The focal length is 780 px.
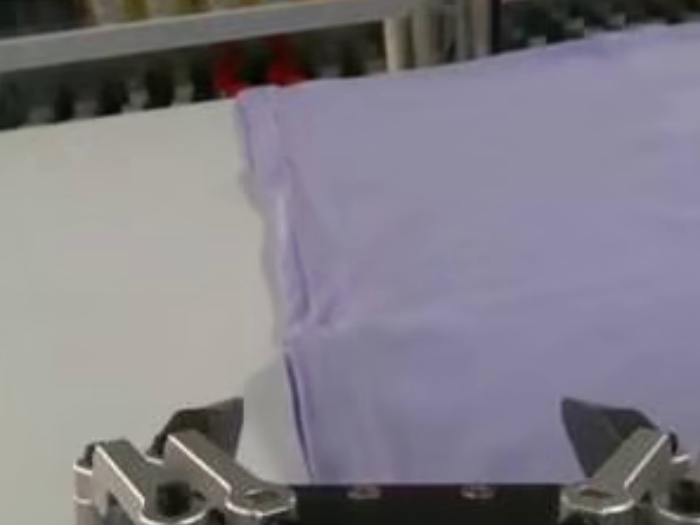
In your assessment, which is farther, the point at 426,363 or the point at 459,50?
the point at 459,50

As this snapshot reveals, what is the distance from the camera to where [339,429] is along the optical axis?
0.276m

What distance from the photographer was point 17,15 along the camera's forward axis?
3.219ft

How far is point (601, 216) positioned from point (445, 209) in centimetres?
7.6

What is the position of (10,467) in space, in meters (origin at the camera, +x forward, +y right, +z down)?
(0.271, -0.116, 0.070)

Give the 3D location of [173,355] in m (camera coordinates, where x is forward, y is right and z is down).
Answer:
(0.314, -0.070, 0.037)

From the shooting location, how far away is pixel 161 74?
1.252 meters

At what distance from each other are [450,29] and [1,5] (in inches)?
22.53

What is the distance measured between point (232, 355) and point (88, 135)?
249mm

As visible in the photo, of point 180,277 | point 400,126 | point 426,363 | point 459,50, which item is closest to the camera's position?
point 426,363

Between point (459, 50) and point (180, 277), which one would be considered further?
point (459, 50)

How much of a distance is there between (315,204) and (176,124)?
0.490 ft

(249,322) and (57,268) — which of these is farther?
(57,268)

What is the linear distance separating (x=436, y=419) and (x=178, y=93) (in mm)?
1026

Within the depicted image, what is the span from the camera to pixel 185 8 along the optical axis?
1010 millimetres

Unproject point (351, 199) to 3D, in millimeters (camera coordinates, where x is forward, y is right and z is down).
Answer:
(407, 1, -33)

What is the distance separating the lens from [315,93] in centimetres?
52.6

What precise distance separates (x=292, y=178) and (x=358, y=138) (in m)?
0.056

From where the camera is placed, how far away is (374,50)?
1.255 m

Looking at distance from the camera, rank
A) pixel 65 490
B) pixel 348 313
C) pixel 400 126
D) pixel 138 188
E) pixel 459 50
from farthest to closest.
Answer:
1. pixel 459 50
2. pixel 400 126
3. pixel 138 188
4. pixel 348 313
5. pixel 65 490

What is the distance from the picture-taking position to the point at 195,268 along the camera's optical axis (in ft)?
1.197

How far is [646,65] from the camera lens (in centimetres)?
52.7

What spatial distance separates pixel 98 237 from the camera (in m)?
0.394
